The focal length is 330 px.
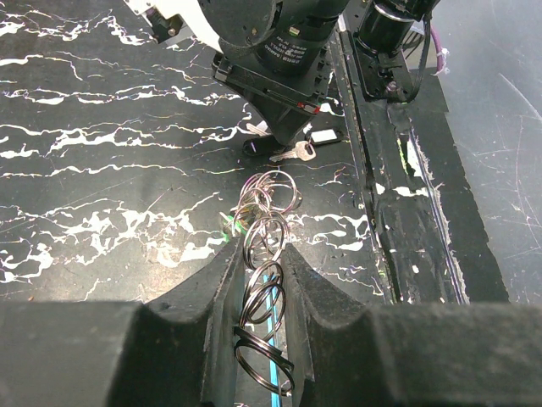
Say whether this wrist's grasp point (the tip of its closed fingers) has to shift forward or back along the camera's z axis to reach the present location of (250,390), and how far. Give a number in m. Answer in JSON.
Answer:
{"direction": "forward", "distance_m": 0.125}

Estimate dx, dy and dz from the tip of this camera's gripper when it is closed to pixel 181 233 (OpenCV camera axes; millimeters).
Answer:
(-78, 8, 172)

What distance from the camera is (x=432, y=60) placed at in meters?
0.47

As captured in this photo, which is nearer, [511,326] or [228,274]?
[511,326]

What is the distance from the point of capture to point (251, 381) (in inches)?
10.93

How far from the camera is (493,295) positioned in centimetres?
33.6

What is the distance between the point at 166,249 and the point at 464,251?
0.31m

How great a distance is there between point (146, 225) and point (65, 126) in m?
0.15

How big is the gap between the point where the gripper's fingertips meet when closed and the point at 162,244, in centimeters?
19.1

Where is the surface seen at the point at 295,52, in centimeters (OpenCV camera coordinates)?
(2.3, -11.4, 24.6)

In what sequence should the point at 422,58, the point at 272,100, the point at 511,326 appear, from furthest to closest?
1. the point at 422,58
2. the point at 272,100
3. the point at 511,326

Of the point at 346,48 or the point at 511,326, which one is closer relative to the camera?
the point at 511,326

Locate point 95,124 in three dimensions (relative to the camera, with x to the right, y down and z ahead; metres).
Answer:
(-0.184, -0.088, 0.358)

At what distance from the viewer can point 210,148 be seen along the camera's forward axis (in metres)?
0.36

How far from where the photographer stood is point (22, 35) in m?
0.40

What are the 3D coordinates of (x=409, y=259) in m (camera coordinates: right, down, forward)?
(0.151, 0.055, 0.345)

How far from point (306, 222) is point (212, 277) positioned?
253mm

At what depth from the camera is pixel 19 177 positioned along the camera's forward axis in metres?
0.32

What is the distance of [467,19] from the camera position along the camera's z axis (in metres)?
0.53

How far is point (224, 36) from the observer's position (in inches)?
7.36

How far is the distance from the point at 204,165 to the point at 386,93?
25.6cm

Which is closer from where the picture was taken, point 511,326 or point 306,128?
point 511,326

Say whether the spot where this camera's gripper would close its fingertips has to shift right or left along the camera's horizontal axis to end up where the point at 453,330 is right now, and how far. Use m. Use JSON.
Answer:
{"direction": "right", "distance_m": 0.020}

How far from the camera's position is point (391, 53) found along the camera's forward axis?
1.470 ft

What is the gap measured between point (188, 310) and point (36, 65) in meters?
0.44

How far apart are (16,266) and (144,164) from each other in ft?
0.48

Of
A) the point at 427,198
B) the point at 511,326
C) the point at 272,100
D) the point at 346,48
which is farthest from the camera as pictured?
the point at 346,48
